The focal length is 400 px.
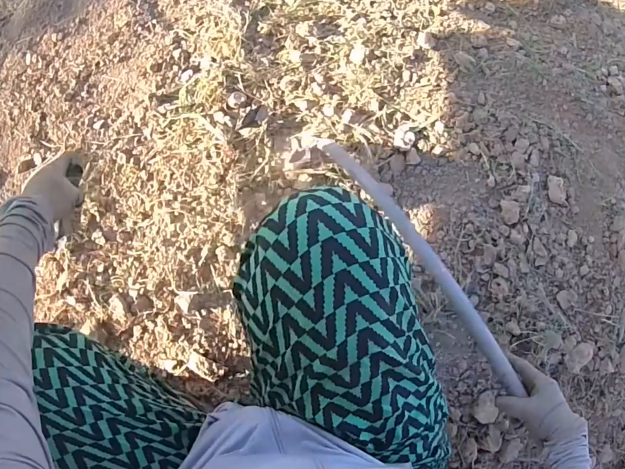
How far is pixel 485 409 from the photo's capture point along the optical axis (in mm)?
643

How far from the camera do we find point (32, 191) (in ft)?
1.274

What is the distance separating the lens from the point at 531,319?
0.685m

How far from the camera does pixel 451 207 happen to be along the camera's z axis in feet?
2.426

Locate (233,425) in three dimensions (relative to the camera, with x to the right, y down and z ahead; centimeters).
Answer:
(-7.8, 18.7, 35.5)

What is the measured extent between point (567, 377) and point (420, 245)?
48.3 centimetres

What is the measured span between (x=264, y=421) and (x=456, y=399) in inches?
19.10

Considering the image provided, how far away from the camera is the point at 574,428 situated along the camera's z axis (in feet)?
1.217

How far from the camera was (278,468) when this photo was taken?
0.794 ft

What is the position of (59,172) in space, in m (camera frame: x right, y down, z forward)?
(-0.317, -0.085, 0.427)

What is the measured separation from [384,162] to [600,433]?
0.800m

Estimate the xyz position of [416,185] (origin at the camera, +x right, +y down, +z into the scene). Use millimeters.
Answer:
(200, -95, 751)

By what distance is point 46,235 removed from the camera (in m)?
0.367

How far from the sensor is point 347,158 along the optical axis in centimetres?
68.2

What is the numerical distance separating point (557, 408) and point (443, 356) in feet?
1.032

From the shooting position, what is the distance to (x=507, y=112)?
2.528ft
